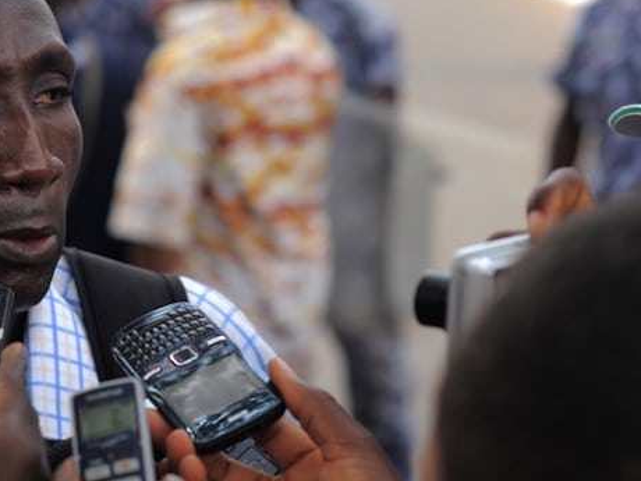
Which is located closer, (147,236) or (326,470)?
(326,470)

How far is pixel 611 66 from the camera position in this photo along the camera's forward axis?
530cm

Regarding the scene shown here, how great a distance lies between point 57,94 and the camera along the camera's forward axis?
1.99m

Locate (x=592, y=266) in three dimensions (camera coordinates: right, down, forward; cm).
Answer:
(18, 2, 103)

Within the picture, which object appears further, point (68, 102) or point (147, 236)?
point (147, 236)

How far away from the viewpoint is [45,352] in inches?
74.2

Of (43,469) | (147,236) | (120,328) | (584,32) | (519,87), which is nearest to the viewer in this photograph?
(43,469)

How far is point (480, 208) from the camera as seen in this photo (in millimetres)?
8562

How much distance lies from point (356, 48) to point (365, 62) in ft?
0.20

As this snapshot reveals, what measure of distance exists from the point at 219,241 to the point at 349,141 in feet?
3.84

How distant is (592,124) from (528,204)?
365 cm

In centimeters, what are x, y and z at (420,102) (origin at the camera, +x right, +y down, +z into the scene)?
(93, -129, 1481)

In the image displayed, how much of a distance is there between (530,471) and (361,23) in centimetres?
473

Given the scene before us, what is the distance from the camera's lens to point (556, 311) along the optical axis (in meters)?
1.04

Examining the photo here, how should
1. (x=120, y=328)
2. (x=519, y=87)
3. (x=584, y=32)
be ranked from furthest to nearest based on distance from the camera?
(x=519, y=87), (x=584, y=32), (x=120, y=328)

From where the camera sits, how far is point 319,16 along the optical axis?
565 centimetres

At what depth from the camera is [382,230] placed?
5.82 metres

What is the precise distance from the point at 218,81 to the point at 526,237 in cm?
261

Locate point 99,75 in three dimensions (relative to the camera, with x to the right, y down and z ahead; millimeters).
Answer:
(-648, -482, 4580)

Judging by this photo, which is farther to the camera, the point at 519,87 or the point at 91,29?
the point at 519,87

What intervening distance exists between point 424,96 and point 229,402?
543 inches

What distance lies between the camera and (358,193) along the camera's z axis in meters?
5.76

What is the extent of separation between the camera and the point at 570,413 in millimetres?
1017
